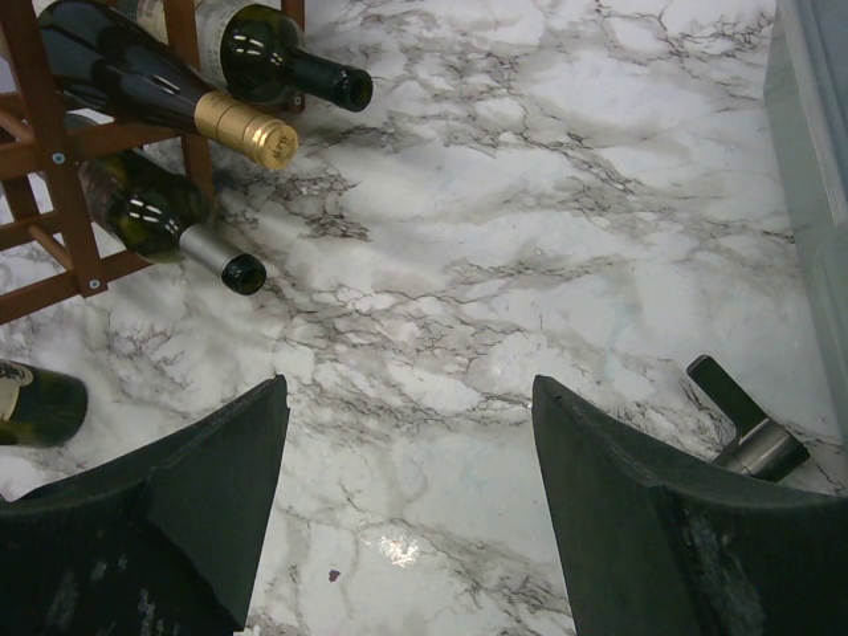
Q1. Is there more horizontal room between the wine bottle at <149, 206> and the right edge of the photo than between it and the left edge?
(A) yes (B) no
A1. A

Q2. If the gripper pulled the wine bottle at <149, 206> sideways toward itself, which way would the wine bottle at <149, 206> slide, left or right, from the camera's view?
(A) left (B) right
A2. B

